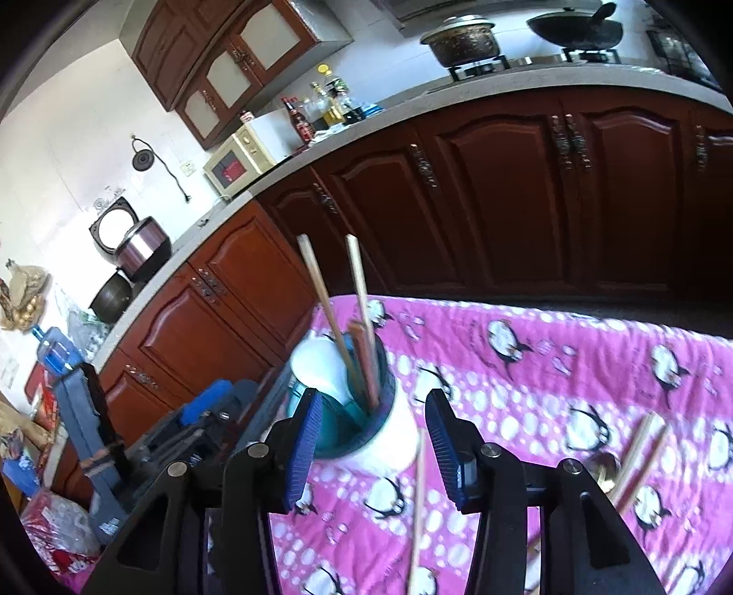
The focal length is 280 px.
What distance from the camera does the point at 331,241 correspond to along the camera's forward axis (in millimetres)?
1135

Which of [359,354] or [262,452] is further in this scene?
[359,354]

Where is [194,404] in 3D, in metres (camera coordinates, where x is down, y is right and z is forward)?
(0.072, -0.159, 0.215)

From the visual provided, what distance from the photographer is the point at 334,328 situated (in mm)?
265

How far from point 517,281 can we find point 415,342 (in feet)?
2.306

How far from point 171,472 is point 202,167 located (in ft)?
6.139

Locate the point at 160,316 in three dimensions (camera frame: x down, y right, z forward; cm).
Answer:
(-3.2, -76.4, 82.7)

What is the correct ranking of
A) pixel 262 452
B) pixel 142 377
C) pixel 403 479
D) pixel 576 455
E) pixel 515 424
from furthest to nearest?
pixel 142 377
pixel 403 479
pixel 515 424
pixel 576 455
pixel 262 452

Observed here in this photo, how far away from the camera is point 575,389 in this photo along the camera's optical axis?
0.225 m

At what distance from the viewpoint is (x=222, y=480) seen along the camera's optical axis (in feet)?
0.224

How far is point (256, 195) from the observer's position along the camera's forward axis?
1.079m

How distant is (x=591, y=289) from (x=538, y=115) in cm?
57.9

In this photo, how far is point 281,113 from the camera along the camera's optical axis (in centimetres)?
111.8

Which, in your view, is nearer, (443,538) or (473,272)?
(443,538)

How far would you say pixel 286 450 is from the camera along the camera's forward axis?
81 mm

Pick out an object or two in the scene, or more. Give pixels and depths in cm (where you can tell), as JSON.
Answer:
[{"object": "pink penguin cloth", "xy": [550, 366], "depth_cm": 24.6}, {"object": "loose chopstick", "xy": [419, 504], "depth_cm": 24.6}, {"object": "metal spoon", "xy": [603, 467]}, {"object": "teal inner cup", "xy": [325, 423]}, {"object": "white spoon", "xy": [321, 366], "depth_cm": 28.3}]

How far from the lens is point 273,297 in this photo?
4.024 feet

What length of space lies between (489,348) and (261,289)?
1.082 m
